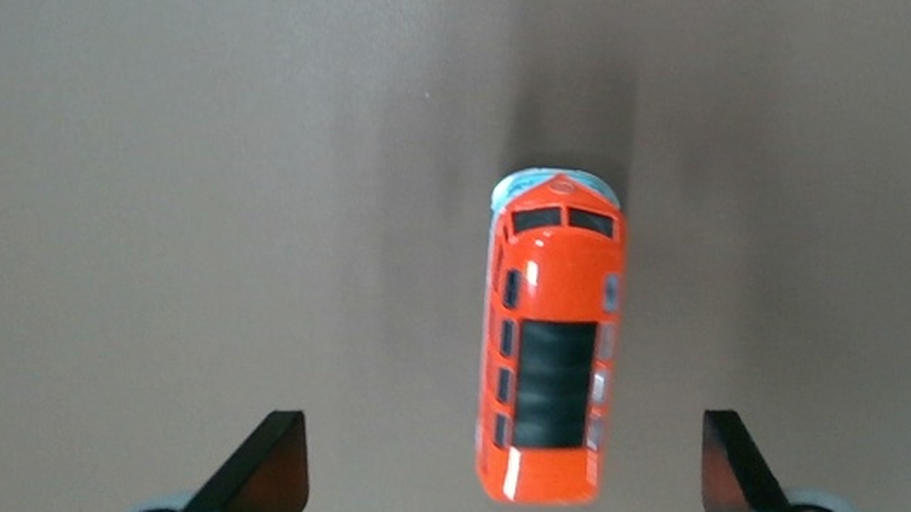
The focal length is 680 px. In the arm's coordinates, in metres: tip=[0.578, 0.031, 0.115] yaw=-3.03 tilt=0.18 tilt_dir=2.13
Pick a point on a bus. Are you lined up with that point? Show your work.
Bus: pixel (552, 344)
Where the gripper would land: (502, 299)
Gap right in the image ≈ 0.016 m
Gap up in the image ≈ -0.015 m
Image right, in the arm's axes = (cos(yaw), sin(yaw)) = (cos(-3.03), sin(-3.03)) = (-0.994, -0.111)
Image up, in the arm's axes = (-sin(yaw), cos(yaw)) = (0.111, -0.994)
Move = gap right · image right + gap up · image up = 0.016 · (-0.994, -0.111) + (-0.015) · (0.111, -0.994) = (-0.018, 0.013) m
Target = tip + move = (0.578, 0.031) + (-0.018, 0.013) = (0.560, 0.044) m
Length of the move = √((-0.018)² + 0.013²) = 0.022 m
Lined up (within 0.02 m)? 0.022 ≥ 0.02, so no
